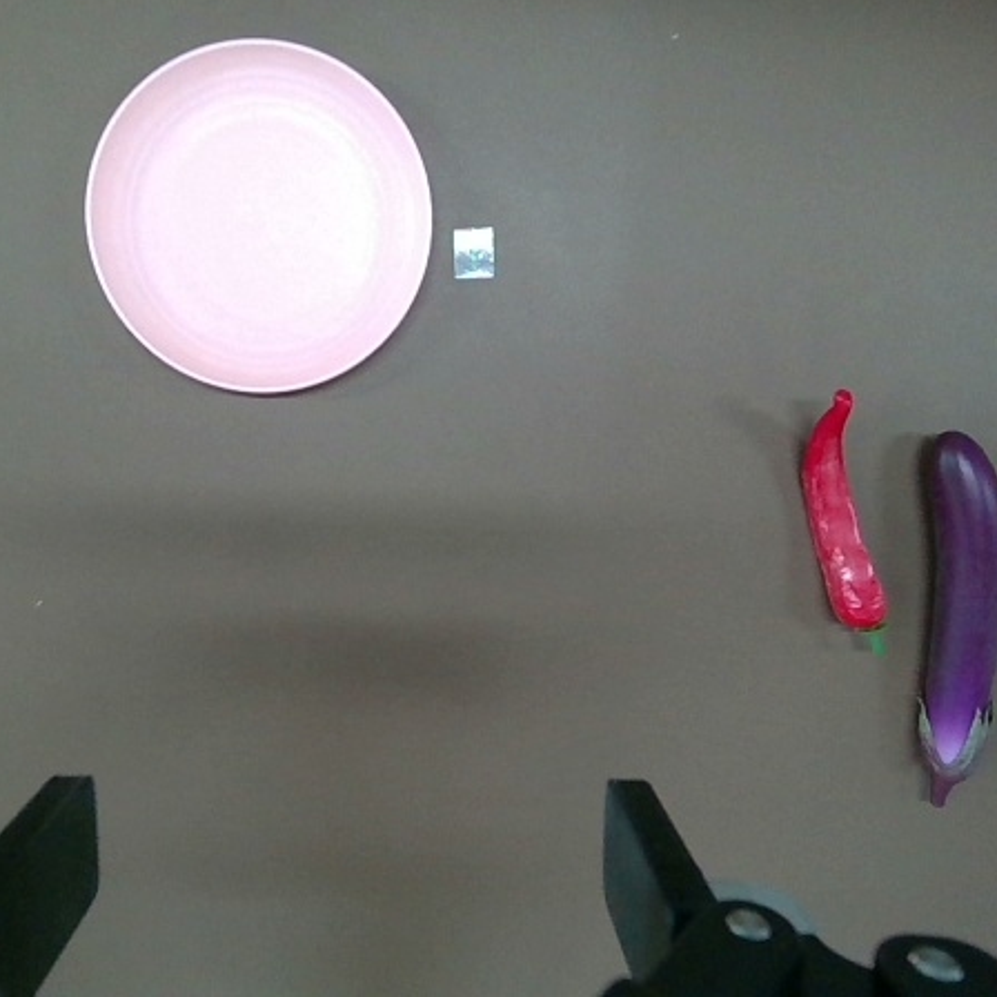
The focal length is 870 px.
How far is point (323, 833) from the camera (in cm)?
57.0
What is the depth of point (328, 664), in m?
0.56
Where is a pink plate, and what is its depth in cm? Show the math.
Position in the image: (259, 194)
Opposite edges: (259, 41), (259, 392)
Apparent size = 392 − 41 = 351 px
Actual size ≈ 20.0 cm
Depth = focal length × actual size / apparent size = 870 × 20.0 / 351 = 49.6 cm
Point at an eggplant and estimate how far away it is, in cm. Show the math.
Position in the image: (966, 497)
Opposite edges: (959, 780), (972, 440)
Apparent size = √((972 − 959)² + (780 − 440)²) = 340 px
Actual size ≈ 22.2 cm
Depth = focal length × actual size / apparent size = 870 × 22.2 / 340 = 56.8 cm
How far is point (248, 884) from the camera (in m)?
0.57
